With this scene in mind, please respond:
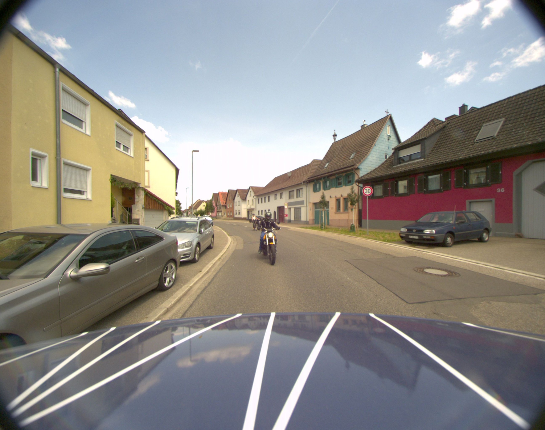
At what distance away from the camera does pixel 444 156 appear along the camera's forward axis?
12199 millimetres

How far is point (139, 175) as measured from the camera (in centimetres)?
1183

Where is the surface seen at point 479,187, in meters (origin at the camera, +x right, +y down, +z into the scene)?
(11.41, -1.65, 10.62)

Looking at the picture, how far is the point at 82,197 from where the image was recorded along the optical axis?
7985 millimetres

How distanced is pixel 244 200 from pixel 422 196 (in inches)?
1853

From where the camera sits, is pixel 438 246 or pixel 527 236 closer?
pixel 438 246

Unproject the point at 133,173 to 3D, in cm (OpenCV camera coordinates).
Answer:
(-821, -258, 1122)

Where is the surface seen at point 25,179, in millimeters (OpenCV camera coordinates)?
(-7520, -1147, 5801)

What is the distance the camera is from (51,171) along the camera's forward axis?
6.57m

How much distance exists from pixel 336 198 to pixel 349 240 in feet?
35.1

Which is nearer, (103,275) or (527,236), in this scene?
(103,275)

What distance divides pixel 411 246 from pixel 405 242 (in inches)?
21.5

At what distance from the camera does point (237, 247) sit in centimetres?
1038

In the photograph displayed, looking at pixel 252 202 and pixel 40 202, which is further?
pixel 252 202

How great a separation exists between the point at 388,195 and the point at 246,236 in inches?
475

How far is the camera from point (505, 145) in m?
9.59

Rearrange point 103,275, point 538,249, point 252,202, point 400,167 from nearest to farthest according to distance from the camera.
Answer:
point 103,275
point 538,249
point 400,167
point 252,202

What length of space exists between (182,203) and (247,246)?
163 ft

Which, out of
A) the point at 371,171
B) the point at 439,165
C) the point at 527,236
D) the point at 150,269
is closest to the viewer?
the point at 150,269

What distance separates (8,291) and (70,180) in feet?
26.2

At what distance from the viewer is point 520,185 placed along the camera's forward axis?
944 centimetres

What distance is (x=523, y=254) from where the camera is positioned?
657 centimetres

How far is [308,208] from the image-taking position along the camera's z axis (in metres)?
26.5
